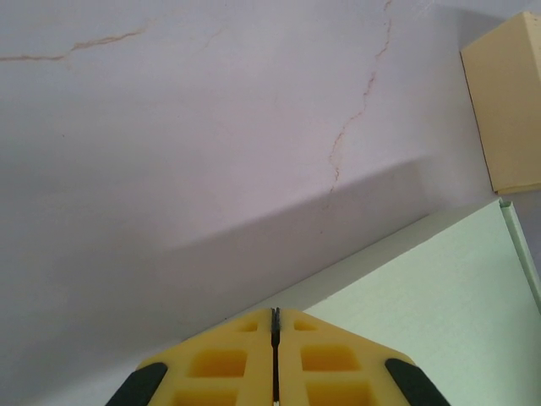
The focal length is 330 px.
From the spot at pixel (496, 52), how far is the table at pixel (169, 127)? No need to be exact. 205 millimetres.
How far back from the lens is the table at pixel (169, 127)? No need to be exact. 134 millimetres.
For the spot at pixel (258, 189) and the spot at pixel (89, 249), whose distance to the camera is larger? The spot at pixel (258, 189).
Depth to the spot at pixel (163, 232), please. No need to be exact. 127 millimetres.
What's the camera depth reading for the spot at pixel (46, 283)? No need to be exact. 108 millimetres.
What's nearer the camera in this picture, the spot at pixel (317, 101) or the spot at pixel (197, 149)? The spot at pixel (197, 149).
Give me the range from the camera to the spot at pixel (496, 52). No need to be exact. 205 millimetres.
